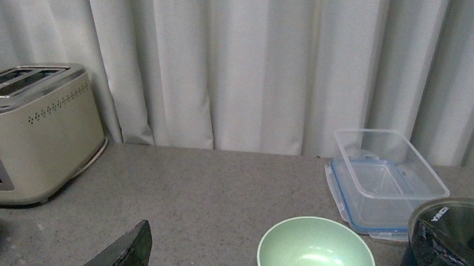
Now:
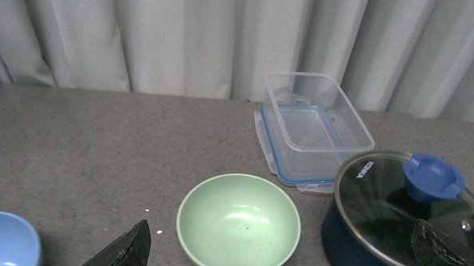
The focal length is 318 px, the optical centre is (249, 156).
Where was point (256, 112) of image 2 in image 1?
[326, 166]
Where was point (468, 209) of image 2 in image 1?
out of view
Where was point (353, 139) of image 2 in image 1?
[426, 190]
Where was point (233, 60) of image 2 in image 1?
[304, 120]
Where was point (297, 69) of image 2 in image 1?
[365, 127]
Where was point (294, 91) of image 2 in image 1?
[362, 148]
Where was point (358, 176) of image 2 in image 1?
[433, 219]
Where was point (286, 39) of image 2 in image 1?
[354, 100]
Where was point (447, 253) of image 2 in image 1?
on the gripper
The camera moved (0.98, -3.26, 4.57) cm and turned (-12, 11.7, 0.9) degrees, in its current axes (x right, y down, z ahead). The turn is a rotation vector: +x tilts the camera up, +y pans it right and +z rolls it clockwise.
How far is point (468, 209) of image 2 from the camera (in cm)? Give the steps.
In image 1: out of view, so can't triangulate
Depth: about 33.5 cm
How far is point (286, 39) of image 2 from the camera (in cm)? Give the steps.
In image 1: (354, 100)
Lens distortion: small
Without the rotation = (354, 100) rotated by (12, -11.7, -0.9) degrees = (288, 31)
Shift in y = 31 - 39 = -8 px, too small to triangulate
Depth: about 55.8 cm
